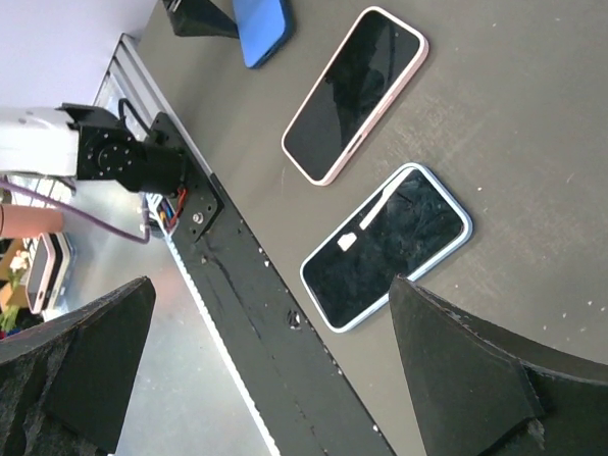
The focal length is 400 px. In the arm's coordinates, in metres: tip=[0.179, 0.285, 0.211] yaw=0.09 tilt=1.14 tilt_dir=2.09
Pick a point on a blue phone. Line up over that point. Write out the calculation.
Blue phone: pixel (262, 9)
Going straight down, the gripper lands at: (450, 279)
Gap right in the picture ≈ -0.174 m
Gap up in the picture ≈ 0.282 m
Picture right, in the arm's axes = (cos(yaw), sin(yaw)) = (cos(0.09), sin(0.09)) = (0.996, 0.090)
Picture up, in the arm's axes = (-sin(yaw), cos(yaw)) = (-0.090, 0.996)
Move = gap right × picture right + gap up × picture up = -0.174 × (0.996, 0.090) + 0.282 × (-0.090, 0.996) = (-0.199, 0.265) m
Target = tip + move = (0.179, 0.285) + (-0.199, 0.265) = (-0.020, 0.550) m
Length of the move = √((-0.199)² + 0.265²) = 0.331 m
Lined up already (within 0.02 m)? 0.331 ≥ 0.02, so no
